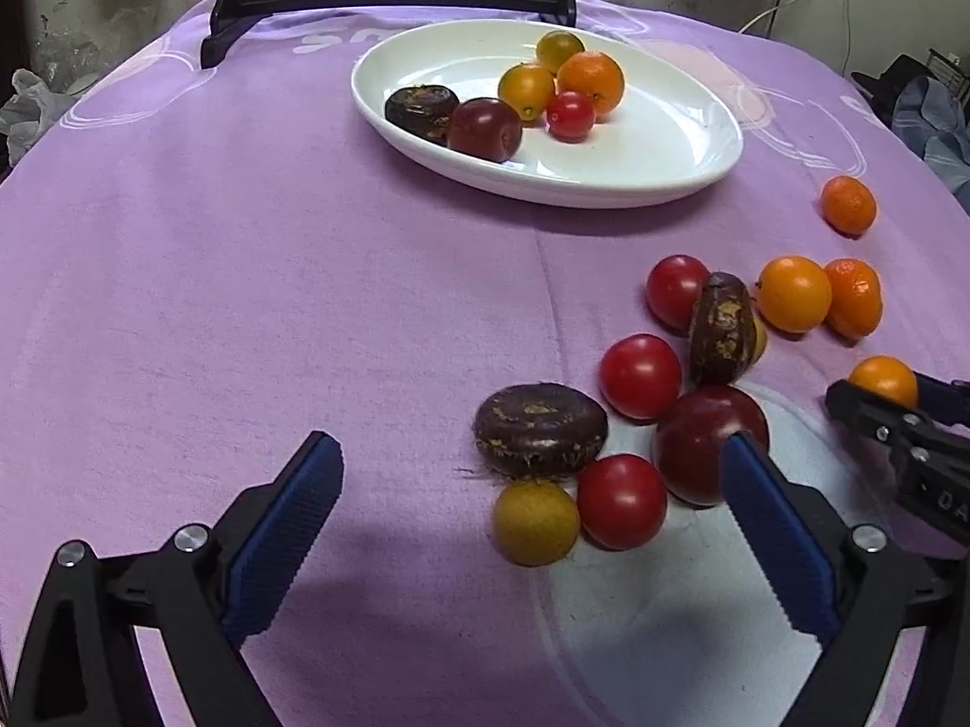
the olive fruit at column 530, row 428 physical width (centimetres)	4.1
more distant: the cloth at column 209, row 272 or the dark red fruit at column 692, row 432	cloth
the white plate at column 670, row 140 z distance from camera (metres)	0.311
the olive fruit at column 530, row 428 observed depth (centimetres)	13.9
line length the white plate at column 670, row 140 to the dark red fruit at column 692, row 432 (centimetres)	23.2
